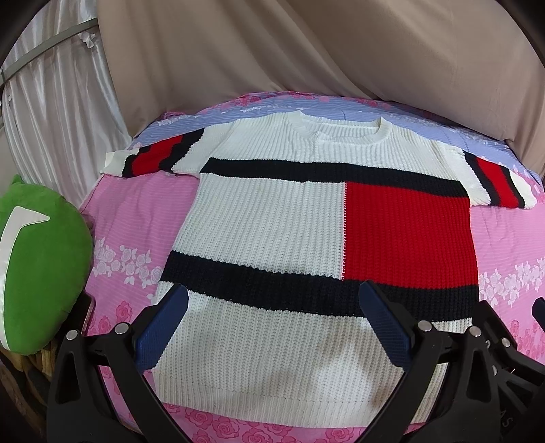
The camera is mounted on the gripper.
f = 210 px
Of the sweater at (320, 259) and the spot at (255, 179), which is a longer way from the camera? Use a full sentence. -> Of the sweater at (320, 259) and the spot at (255, 179), the more remote from the camera is the spot at (255, 179).
